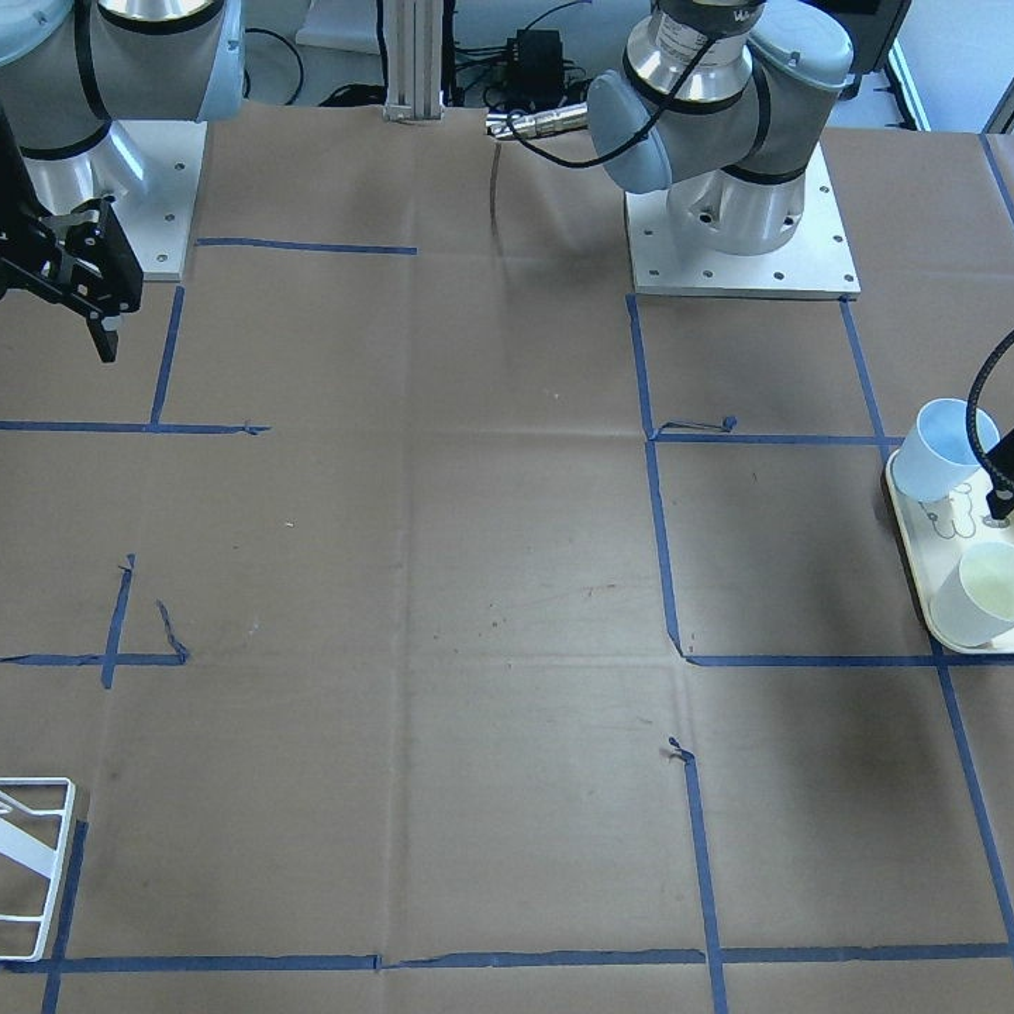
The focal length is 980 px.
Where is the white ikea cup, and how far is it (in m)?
(994, 587), 0.849 m
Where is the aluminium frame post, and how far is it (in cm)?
(414, 27), 109.1 cm
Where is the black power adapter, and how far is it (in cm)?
(541, 66), 226.9 cm
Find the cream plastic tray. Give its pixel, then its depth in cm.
(937, 534), 94.3 cm
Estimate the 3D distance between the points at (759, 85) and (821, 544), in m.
0.44
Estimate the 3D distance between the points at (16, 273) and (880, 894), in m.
0.75
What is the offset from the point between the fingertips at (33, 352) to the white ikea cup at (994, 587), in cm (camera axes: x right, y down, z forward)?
71.5, 16.1, 25.6
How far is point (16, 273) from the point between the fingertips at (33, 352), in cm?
8.7
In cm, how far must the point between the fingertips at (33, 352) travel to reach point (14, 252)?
9.2
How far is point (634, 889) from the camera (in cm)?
76.7
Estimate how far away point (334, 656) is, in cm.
84.9
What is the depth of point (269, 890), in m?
0.75
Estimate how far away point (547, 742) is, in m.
0.82
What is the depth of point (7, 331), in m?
1.01
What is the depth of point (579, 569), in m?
0.90
